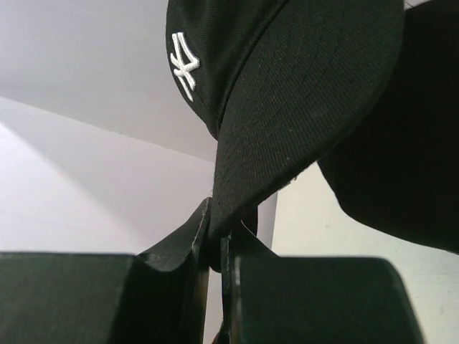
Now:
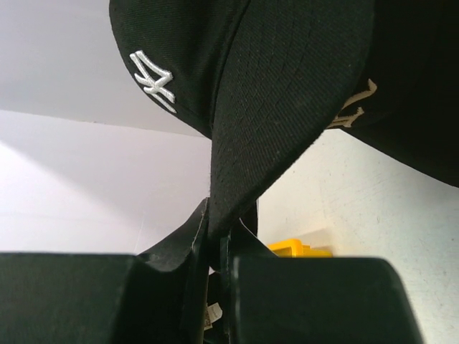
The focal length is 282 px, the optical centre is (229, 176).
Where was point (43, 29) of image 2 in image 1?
[103, 45]
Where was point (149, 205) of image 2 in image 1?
[163, 228]
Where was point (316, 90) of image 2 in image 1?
on the gripper
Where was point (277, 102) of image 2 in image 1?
on the gripper
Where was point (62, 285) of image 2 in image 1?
on the gripper
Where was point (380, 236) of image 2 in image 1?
[443, 328]
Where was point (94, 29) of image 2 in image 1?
[155, 55]
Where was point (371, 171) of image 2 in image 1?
[433, 260]
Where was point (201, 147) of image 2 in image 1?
hidden
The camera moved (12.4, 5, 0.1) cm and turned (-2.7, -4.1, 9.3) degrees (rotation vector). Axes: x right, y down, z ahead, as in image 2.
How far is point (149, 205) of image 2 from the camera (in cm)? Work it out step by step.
Match in image 1: (163, 228)
Lens distortion: small
Without the rotation = (163, 228) rotated by (2.7, 4.1, -9.3) degrees = (192, 222)
Disparity in x = 192 - 149 = 43 px
Pixels from centre = 192 - 229 = -37 px
Depth = (focal length * move right - pixels from centre * move ahead) / disparity = (282 * 12.4 - (-37) * 0.1) / 43 = (3496.8 - (-3.7)) / 43 = 3500.5 / 43 = 81.4 cm
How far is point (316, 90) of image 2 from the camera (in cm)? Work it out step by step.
Match in image 1: it moves with the camera, so can't triangulate
Depth ~ 7.1 cm
